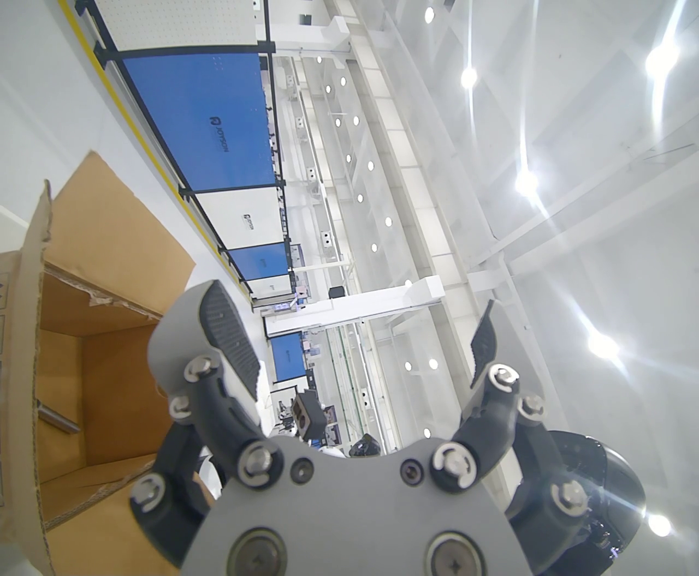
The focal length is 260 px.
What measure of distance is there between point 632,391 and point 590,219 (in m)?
2.351

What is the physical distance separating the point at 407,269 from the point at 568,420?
415.5 centimetres

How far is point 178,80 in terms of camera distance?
1783 millimetres

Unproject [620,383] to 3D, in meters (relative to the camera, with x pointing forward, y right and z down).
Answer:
(3.233, 3.523, 1.288)

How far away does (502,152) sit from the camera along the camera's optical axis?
4226 mm

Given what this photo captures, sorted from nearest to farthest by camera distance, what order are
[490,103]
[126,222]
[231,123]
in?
1. [126,222]
2. [231,123]
3. [490,103]

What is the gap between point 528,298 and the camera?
4.331 meters

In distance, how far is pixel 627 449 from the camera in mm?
3179

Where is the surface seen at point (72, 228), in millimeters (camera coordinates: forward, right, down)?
(246, -289, -60)

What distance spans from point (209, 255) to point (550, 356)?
5368mm

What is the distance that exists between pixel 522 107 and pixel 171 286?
5.176 meters

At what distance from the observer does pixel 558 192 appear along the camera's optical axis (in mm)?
3635

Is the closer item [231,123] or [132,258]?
[132,258]

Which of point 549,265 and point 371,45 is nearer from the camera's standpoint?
point 549,265

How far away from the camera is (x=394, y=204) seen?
6.420 m

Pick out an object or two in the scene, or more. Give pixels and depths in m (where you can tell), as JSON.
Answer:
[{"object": "box", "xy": [99, 305], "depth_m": 0.329}, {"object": "small metal rod", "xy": [58, 418]}]

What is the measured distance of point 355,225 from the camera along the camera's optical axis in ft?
26.191

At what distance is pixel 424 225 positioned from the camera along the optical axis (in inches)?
219.70
